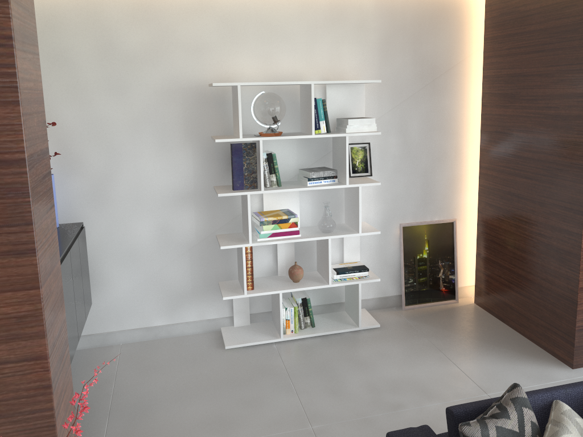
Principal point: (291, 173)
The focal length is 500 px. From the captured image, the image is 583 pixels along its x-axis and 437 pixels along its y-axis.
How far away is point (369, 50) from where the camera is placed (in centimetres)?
372

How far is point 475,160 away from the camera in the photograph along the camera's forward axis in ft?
13.4

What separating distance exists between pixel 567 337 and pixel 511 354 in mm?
369

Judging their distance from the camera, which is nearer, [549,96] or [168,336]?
[549,96]

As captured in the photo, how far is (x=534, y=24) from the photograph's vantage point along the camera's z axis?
3278mm

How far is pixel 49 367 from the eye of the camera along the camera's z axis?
1.94 ft

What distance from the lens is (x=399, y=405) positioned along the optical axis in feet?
9.24

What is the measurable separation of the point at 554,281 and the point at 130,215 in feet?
9.37

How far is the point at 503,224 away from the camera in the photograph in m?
3.71

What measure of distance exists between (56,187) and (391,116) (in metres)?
2.44

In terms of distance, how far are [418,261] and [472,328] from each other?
631 millimetres

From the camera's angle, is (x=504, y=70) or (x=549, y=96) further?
(x=504, y=70)

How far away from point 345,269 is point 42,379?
3.21 m

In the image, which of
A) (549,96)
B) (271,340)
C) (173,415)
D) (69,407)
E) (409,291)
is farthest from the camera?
(409,291)

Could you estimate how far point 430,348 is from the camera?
3432mm

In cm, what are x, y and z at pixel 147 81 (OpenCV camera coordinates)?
(-97, -62, 338)

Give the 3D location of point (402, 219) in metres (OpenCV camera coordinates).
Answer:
(0.89, 0.36, 4.00)

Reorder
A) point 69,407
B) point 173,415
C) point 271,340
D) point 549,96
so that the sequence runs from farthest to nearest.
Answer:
point 271,340 > point 549,96 > point 173,415 > point 69,407

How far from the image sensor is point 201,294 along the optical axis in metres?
3.69

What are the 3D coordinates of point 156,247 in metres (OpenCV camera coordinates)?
(-0.96, 0.52, 3.56)

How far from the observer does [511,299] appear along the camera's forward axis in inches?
145

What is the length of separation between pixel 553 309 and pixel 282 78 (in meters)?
2.38

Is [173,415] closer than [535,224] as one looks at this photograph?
Yes
